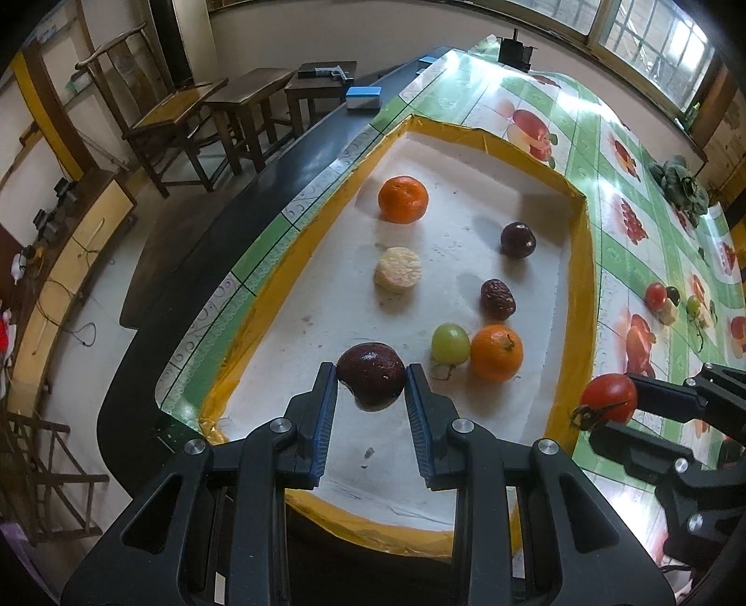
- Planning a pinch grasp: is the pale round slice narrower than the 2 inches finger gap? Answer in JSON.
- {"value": true}
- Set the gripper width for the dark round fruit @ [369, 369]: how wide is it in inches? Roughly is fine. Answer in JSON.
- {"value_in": 1}
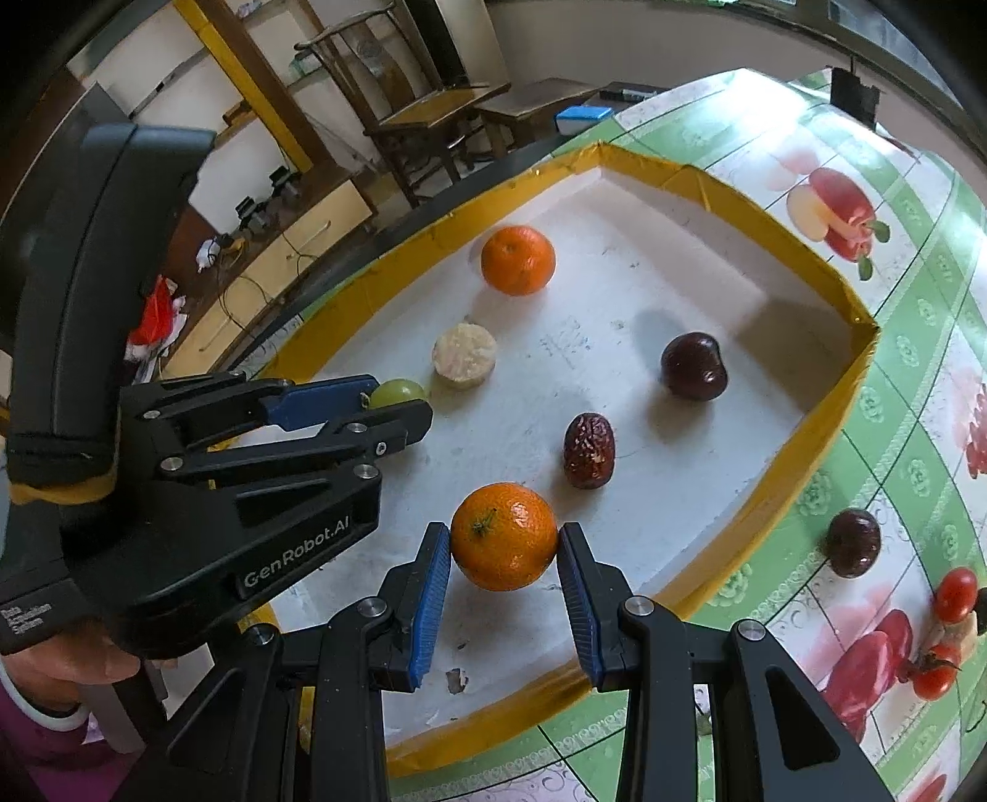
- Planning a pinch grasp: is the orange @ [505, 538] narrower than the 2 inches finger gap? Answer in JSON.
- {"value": true}
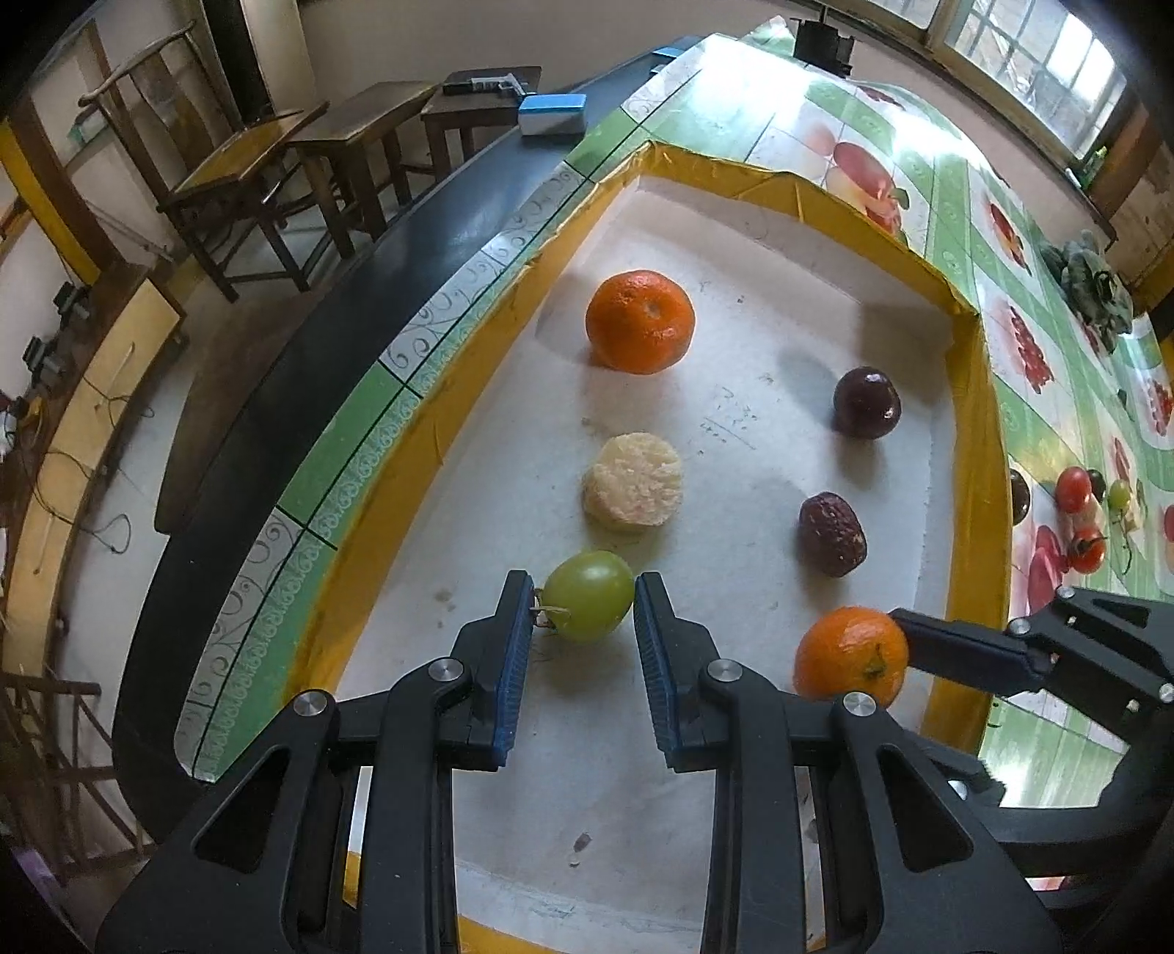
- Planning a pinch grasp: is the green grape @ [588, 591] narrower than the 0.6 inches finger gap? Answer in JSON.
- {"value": false}
